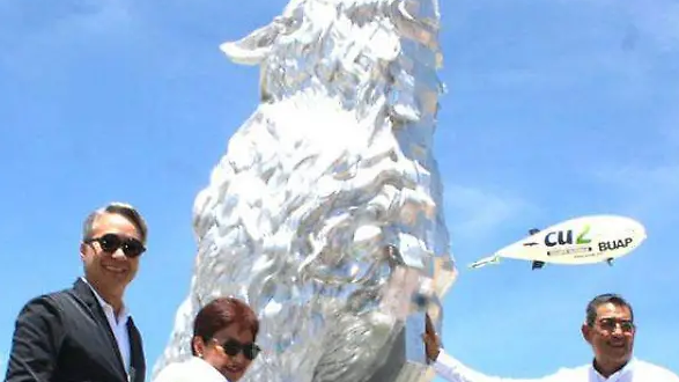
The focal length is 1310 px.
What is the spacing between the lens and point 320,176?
576 centimetres

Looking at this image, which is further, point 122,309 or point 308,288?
point 308,288

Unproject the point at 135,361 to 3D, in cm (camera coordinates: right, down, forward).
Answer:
(-60, 50, 386)

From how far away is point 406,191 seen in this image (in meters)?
5.78

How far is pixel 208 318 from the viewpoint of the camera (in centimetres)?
402

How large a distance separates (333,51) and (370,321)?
125cm

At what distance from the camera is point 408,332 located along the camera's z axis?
18.7 feet

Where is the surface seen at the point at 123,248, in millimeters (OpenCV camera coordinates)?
(-642, 170, 3896)

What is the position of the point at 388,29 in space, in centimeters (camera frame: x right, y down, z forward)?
(22, -74, 606)

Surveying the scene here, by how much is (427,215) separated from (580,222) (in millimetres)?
10157

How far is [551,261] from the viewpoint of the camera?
13.3 meters

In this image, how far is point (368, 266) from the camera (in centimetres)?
569

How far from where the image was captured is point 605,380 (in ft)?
15.1

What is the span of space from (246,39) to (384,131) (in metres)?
1.04

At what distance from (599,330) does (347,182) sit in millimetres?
1533

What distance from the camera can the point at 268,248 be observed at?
19.1 feet

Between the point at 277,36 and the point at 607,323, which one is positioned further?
the point at 277,36

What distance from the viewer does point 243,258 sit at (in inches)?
233

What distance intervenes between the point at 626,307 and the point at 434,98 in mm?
1804

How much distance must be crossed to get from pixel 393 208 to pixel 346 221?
8.5 inches

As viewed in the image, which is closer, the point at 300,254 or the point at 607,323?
the point at 607,323
